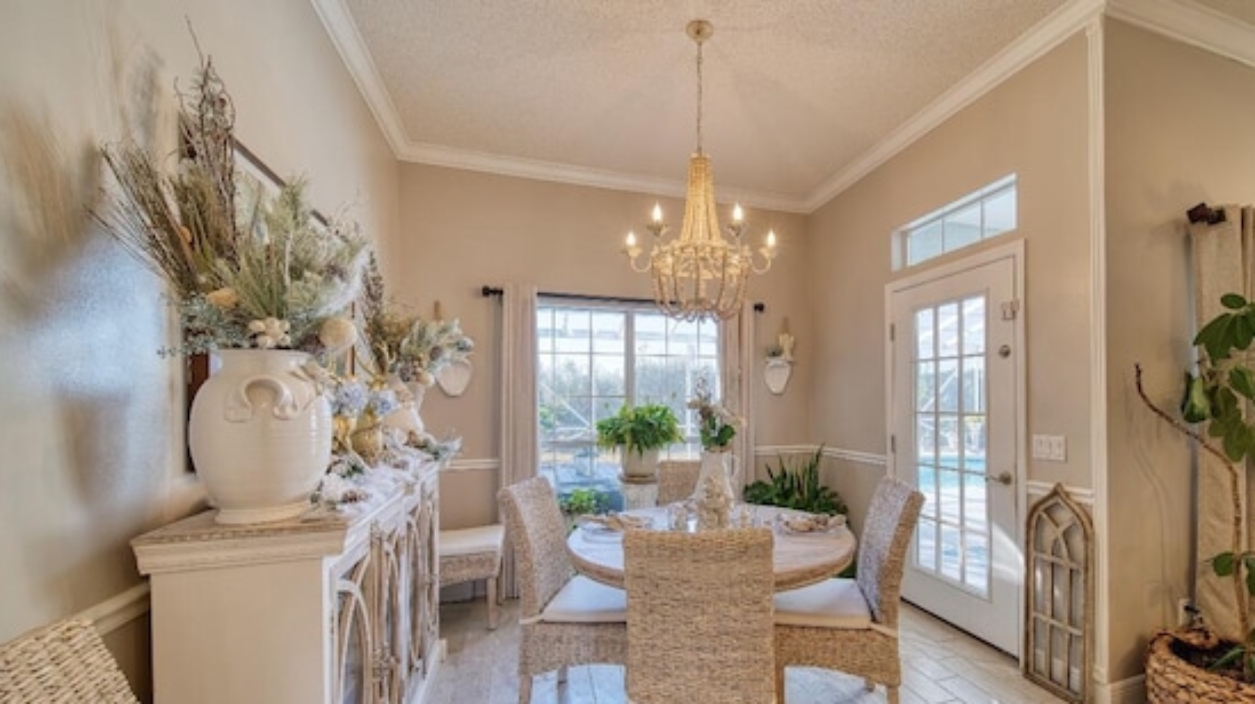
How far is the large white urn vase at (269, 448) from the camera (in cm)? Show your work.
Edge pixels: (258, 349), (258, 524)
Real span ≈ 36.3 cm
Apparent span = 524 − 349 = 175 px
Focal length ≈ 530 px
Distance = focal length × real span / apparent span = 530 × 36.3 / 175 = 109.9 cm
